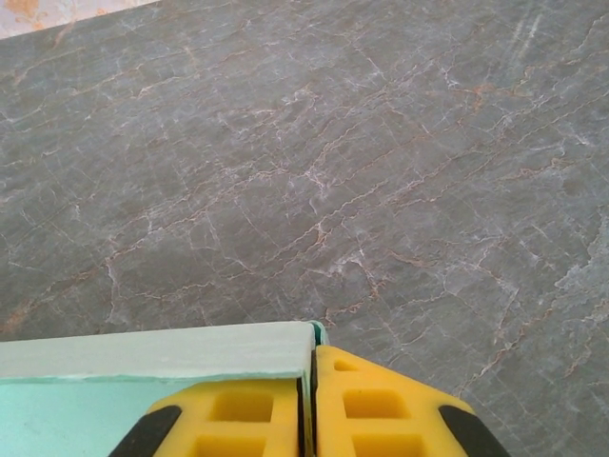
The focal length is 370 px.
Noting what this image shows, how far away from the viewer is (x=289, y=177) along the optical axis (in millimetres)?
264

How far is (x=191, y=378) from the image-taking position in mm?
73

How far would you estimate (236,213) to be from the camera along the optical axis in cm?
25.2

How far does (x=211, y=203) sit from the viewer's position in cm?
25.9

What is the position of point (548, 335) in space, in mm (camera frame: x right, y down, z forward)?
(126, 58, 193)

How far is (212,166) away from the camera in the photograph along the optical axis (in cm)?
27.7

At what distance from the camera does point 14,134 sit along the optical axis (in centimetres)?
31.7

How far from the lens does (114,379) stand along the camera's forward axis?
3.08 inches

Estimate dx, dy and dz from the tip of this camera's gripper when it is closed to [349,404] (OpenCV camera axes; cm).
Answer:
(0.7, -0.1, -2.3)

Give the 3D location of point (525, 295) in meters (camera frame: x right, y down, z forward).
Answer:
(0.121, 0.039, 0.205)

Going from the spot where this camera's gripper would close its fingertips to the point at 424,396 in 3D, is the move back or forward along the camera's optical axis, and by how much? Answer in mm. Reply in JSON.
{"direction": "back", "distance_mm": 27}

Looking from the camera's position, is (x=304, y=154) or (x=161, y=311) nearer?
(x=161, y=311)

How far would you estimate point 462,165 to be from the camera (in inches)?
10.05

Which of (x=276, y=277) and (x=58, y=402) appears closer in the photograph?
(x=58, y=402)

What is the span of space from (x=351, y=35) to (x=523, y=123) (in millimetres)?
172

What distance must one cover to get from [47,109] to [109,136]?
82mm

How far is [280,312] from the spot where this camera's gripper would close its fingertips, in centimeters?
12.2

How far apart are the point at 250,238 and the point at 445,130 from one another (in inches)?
6.38

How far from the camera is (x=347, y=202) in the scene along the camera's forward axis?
248mm

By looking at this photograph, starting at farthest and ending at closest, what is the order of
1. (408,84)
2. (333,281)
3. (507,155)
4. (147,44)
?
1. (147,44)
2. (408,84)
3. (507,155)
4. (333,281)

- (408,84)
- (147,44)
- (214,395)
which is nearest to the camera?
(214,395)

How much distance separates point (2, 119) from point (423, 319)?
388mm

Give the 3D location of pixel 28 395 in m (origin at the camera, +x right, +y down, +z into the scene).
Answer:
(-0.068, 0.042, 0.090)

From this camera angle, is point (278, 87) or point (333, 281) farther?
point (278, 87)

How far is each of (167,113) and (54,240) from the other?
0.432 ft

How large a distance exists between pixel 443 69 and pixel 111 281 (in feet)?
0.978

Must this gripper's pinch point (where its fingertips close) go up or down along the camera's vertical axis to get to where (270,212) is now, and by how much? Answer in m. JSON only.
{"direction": "up", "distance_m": 0.044}
